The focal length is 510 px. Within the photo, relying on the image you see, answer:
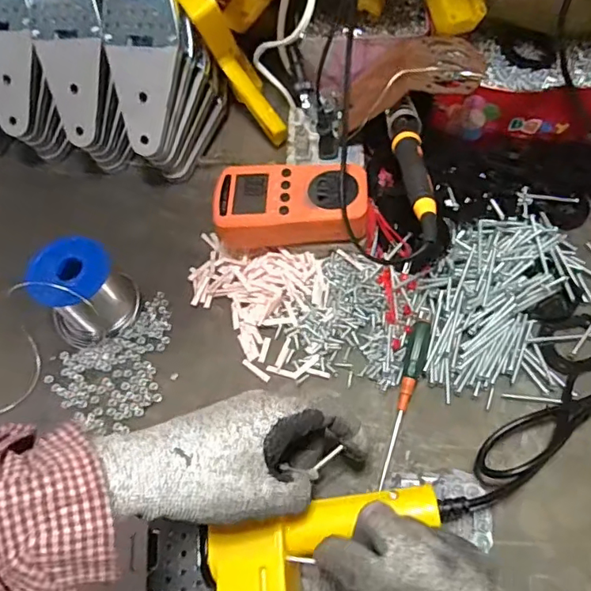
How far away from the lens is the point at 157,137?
1.655ft

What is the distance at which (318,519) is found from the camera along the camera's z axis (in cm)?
31.9

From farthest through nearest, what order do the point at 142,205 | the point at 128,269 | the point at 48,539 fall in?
the point at 142,205 → the point at 128,269 → the point at 48,539

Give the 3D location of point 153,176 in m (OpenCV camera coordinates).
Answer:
(-0.145, -0.121, 0.558)

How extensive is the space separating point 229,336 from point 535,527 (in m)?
0.280

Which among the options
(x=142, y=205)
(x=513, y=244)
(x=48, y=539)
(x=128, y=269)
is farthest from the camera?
(x=142, y=205)

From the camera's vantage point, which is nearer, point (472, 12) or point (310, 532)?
point (310, 532)

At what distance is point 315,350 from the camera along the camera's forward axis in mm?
428

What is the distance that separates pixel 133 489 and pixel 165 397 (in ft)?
0.571

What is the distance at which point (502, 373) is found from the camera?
39.5cm

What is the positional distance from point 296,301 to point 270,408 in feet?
0.544

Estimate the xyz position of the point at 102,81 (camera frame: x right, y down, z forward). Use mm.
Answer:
(-176, -196, 507)

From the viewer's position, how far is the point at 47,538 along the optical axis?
228mm

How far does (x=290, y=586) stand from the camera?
13.19 inches

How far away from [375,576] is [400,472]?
5.30 inches

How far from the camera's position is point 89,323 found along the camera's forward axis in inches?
18.83

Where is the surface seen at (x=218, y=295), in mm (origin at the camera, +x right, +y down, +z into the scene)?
(-67, 1, 468)

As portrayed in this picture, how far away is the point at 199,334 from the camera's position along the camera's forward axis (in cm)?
45.4

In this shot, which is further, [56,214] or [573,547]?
[56,214]

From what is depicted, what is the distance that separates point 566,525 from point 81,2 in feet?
1.913

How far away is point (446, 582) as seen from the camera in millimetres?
234

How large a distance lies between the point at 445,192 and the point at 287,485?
298mm
